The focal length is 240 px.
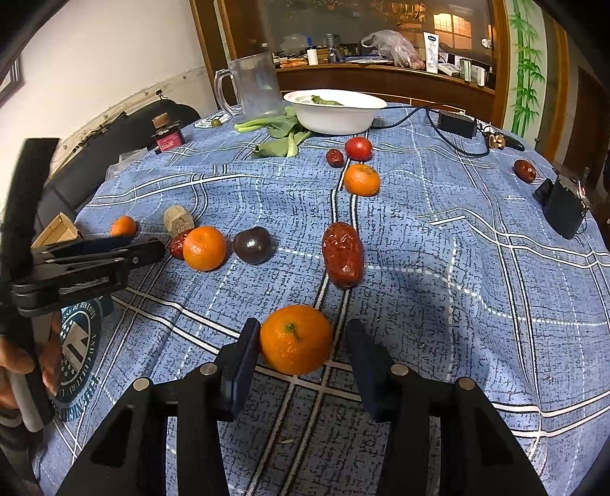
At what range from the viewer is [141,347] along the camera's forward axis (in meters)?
0.13

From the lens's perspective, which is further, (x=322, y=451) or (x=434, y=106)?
(x=434, y=106)

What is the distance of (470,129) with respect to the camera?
283 millimetres

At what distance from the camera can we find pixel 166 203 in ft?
0.82

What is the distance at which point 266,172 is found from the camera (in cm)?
24.2

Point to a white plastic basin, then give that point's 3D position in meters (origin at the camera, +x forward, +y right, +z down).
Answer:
[335,111], at (0.250, 0.043, -0.192)

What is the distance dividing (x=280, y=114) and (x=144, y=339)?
41.8 centimetres

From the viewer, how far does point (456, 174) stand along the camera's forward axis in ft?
0.70

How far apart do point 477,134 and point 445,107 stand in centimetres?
42.3

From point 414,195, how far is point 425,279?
0.12m

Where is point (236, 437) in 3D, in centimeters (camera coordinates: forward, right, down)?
(9.3, -3.4, 9.1)

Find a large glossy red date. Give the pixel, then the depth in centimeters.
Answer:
(343, 253), 13.6 centimeters

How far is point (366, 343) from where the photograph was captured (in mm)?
92

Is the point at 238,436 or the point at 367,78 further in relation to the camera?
the point at 367,78

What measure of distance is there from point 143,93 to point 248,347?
1631mm

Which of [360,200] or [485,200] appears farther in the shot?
[485,200]

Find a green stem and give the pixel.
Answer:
(291, 327)

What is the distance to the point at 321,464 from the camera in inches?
3.19

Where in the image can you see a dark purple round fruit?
(254,245)

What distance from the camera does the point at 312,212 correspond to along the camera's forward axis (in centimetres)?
17.9

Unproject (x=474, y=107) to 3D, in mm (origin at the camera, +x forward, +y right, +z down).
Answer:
(494, 587, -527)
